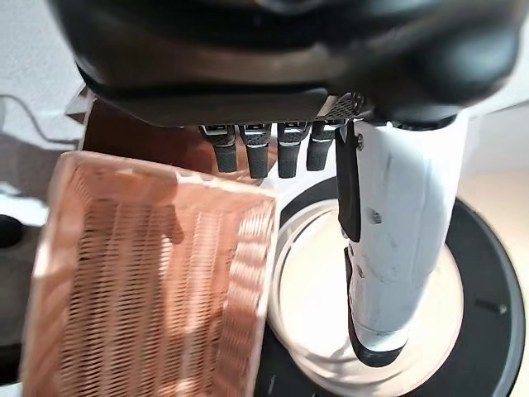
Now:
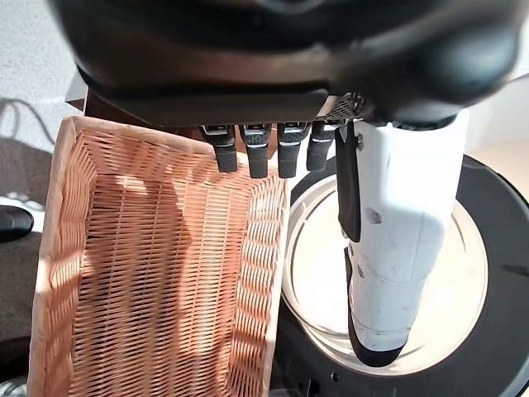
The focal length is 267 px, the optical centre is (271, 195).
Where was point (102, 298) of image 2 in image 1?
[91, 317]
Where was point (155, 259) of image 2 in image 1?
[143, 280]
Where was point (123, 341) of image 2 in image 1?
[109, 360]
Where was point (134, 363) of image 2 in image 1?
[118, 382]
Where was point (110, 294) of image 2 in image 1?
[98, 313]
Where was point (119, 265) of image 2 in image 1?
[108, 285]
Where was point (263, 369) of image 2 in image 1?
[245, 390]
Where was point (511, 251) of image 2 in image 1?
[482, 284]
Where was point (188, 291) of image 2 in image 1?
[174, 311]
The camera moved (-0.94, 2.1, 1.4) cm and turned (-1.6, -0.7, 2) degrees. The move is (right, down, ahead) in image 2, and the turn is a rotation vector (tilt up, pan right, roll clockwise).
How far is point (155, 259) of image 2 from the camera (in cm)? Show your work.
Same point in image 1: (143, 280)
Lens distortion: small
Without the rotation = (143, 280) rotated by (1.6, 0.7, -2) degrees = (151, 276)
Shift in y = 276 - 259 = 17 px
Pixels from centre = 276 - 195 = 81 px
Depth = (focal length * move down - pixels from centre * move ahead) / shift = (267 * 2.1 - 81 * 1.4) / 17 = (560.7 - 113.4) / 17 = 447.3 / 17 = 26.3 cm
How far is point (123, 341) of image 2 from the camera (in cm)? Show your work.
Same point in image 1: (109, 360)
Lens distortion: small
Without the rotation = (109, 360) rotated by (1.6, 0.7, -2) degrees = (122, 354)
Shift in y = 354 - 341 = 13 px
Pixels from centre = 354 - 195 = 159 px
Depth = (focal length * move down - pixels from centre * move ahead) / shift = (267 * 2.1 - 159 * 1.4) / 13 = (560.7 - 222.6) / 13 = 338.1 / 13 = 26.0 cm
